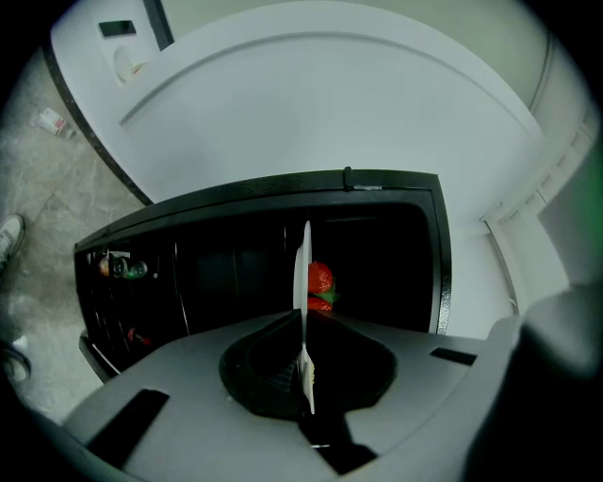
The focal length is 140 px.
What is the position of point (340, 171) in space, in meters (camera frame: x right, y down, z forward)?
(0.033, -0.060, 0.115)

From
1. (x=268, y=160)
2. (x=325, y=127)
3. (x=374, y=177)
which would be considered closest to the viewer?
(x=374, y=177)

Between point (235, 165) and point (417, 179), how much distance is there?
0.519 m

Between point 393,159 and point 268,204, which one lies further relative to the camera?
point 393,159

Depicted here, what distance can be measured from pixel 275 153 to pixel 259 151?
0.182 ft

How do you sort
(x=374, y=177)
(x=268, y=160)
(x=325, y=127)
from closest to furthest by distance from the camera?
1. (x=374, y=177)
2. (x=325, y=127)
3. (x=268, y=160)

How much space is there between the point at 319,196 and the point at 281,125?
41.9 cm

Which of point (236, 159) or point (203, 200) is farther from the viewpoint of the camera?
point (236, 159)

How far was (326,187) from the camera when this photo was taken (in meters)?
0.115

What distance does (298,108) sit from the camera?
33.0cm

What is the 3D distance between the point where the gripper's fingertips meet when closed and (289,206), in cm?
8.4

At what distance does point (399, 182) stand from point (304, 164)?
1.440ft

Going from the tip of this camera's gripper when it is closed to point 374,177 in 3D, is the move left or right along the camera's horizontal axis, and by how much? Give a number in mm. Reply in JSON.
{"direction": "right", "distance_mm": 56}

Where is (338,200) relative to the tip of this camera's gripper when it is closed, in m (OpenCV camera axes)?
(0.022, -0.086, 0.005)

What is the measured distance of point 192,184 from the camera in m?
0.361

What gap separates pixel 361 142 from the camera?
1.385ft

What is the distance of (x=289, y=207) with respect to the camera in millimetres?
116

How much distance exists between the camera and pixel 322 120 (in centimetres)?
36.4

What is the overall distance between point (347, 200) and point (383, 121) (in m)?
0.485

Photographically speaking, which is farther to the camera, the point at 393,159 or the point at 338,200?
the point at 393,159

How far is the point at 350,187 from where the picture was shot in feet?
0.374

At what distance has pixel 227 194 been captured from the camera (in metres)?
0.117

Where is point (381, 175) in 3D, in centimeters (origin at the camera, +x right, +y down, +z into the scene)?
(7.1, -5.9, 11.4)

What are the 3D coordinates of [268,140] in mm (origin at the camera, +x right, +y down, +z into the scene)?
(-114, -327, 405)

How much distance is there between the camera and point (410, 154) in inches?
17.43

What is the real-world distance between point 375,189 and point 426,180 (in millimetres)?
65
